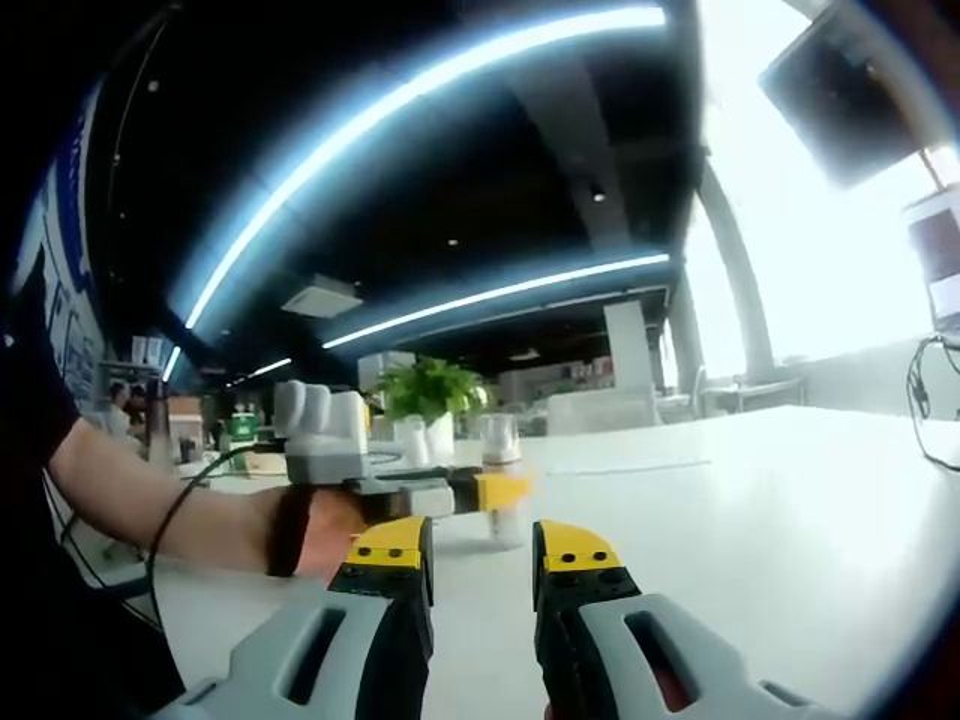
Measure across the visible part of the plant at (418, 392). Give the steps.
Physical span ≈ 30.4 cm
Edges: (385, 402), (477, 375)
Span in the image = √((477 − 385)² + (402 − 375)²) = 96 px
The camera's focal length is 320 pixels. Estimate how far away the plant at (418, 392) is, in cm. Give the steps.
Depth = focal length × physical span / span in the image = 320 × 30.4 / 96 = 101.3 cm
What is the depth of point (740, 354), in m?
2.142
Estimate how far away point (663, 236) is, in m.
3.163
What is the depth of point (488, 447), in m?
0.267
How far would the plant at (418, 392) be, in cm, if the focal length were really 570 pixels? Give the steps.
Depth = focal length × physical span / span in the image = 570 × 30.4 / 96 = 180.5 cm
